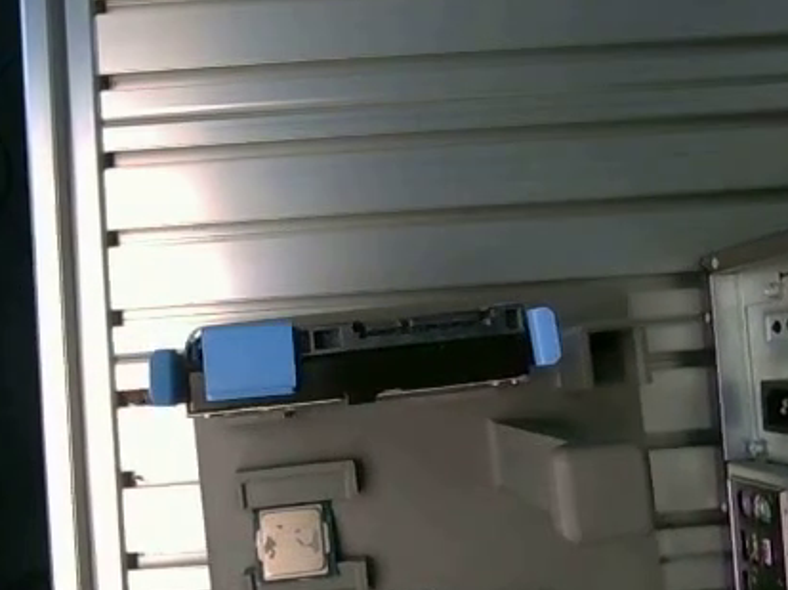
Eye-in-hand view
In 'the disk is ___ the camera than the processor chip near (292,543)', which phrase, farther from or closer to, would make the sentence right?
Closer to
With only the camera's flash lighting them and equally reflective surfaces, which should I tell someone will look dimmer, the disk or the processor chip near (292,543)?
The processor chip
